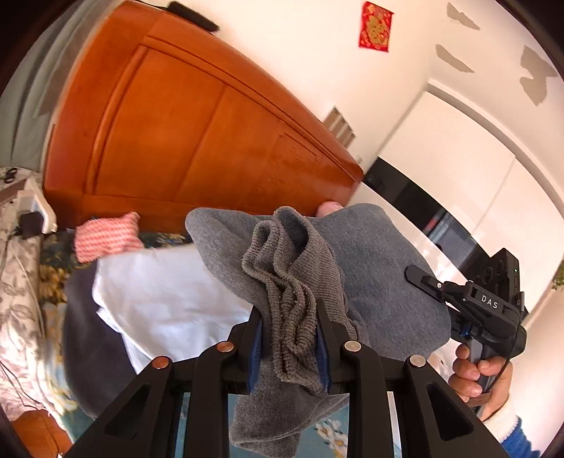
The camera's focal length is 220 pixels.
How far is the point at 326,113 from me, looking through this camera? (Unit: mm) Spell it out. Answer: nine hundred eighty-one millimetres
Who's farther from the camera here, the point at 171,210 or the point at 322,152? Answer: the point at 322,152
Need to know the nearer one: the point at 200,125 or the point at 212,375. Answer: the point at 212,375
Would the point at 165,78 be farther from the viewpoint than the point at 303,65? Answer: no
